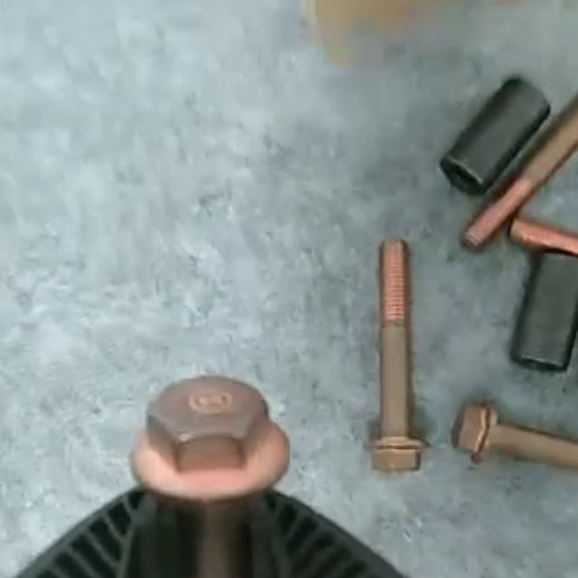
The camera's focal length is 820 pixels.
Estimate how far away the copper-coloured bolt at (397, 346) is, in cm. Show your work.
Real size: about 7.5 cm
Edge pixels: (397, 240), (397, 472)
Size in pixels = 472 - 240 = 232 px
Depth = focal length * real size / size in pixels = 820 * 7.5 / 232 = 26.5 cm
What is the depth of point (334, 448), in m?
0.270
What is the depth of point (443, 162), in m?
0.264
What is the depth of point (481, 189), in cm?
26.1
